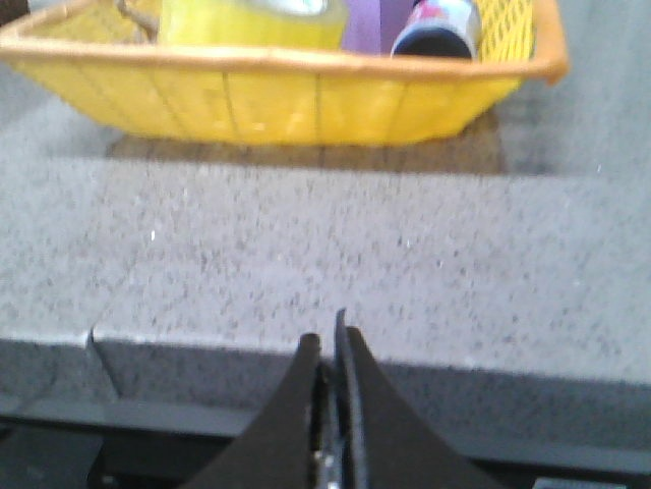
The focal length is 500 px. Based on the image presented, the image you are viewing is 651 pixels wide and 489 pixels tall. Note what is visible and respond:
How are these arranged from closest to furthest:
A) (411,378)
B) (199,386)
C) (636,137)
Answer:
1. (411,378)
2. (199,386)
3. (636,137)

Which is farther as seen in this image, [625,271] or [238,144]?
[238,144]

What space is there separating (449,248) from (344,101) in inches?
3.44

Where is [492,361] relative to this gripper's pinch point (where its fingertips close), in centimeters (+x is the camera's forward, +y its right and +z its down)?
(5.2, 5.4, 1.1)

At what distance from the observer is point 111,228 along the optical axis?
0.240m

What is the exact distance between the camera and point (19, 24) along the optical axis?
290 millimetres

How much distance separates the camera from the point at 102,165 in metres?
0.289

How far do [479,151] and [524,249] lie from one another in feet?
0.274

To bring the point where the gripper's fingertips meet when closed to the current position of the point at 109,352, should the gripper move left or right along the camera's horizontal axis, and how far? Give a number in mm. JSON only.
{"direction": "left", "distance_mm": 83}

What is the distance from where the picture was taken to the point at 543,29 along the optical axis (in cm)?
24.1

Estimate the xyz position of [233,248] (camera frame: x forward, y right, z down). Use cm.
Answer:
(22.2, -3.9, 0.7)

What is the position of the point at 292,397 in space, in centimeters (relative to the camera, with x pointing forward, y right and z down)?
(8.4, -0.5, 2.8)

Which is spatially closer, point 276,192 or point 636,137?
point 276,192

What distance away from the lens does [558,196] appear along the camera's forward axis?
0.240m

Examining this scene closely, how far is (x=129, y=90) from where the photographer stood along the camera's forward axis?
26.3 centimetres

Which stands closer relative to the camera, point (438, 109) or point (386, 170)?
point (438, 109)

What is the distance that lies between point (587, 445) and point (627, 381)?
3.9 cm

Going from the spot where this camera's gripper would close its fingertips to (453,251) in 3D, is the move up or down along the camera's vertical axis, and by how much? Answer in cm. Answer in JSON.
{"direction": "up", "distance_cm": 2.4}

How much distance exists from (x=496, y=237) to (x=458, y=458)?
16.4 cm

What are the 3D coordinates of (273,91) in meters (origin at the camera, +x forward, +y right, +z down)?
(0.244, -0.024, -0.069)

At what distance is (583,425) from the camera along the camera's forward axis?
17.7 centimetres

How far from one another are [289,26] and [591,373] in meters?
0.217

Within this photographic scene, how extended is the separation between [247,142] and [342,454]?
0.717 feet

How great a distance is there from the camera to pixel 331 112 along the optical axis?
0.252 meters

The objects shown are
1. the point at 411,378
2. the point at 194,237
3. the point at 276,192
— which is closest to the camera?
the point at 411,378

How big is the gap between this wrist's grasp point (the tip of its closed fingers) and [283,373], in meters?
0.071

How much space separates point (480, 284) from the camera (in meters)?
0.196
